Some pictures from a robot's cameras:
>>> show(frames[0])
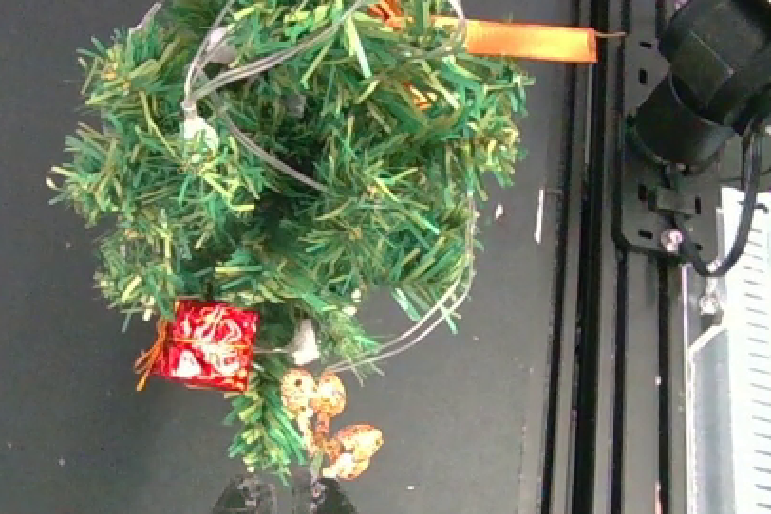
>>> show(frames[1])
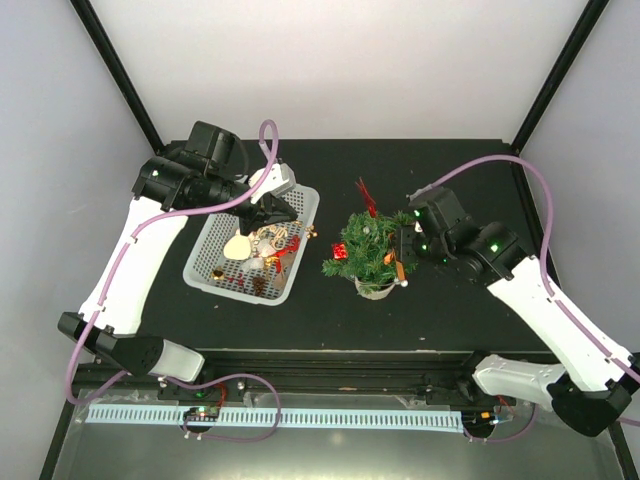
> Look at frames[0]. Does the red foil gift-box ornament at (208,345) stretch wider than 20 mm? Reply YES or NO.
YES.
